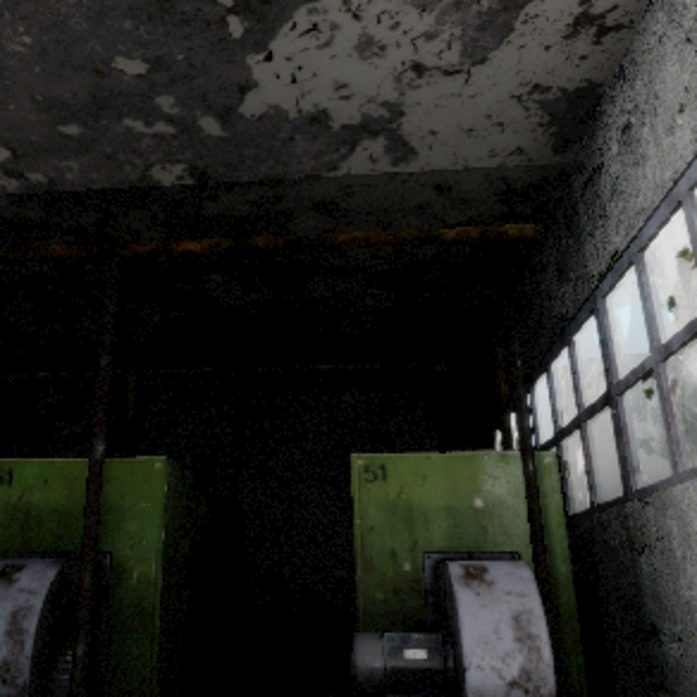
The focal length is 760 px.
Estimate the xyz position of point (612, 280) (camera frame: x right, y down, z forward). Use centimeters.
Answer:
(292, -82, 903)

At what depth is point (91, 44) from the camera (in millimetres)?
7397

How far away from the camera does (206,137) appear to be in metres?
9.12

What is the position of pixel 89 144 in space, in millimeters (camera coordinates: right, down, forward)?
(-3274, -2581, 9112)

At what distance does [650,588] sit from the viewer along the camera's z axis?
27.3 feet

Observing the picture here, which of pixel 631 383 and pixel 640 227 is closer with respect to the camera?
pixel 640 227

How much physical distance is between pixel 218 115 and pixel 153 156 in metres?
1.25

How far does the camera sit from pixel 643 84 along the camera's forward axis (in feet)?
25.2

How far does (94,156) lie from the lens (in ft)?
30.8

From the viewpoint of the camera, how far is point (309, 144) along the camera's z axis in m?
9.41

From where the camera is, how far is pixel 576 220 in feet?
33.1

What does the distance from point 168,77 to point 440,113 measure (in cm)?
317

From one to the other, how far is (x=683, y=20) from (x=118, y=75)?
17.9ft

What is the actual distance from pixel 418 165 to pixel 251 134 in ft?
7.52

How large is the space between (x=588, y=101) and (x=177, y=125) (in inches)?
187

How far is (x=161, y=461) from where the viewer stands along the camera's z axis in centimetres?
795

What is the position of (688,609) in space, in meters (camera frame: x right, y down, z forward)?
(2.99, 2.31, 7.43)

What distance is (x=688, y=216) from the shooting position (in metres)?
6.99

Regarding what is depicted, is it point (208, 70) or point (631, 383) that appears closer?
point (208, 70)

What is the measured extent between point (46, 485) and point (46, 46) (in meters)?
4.59
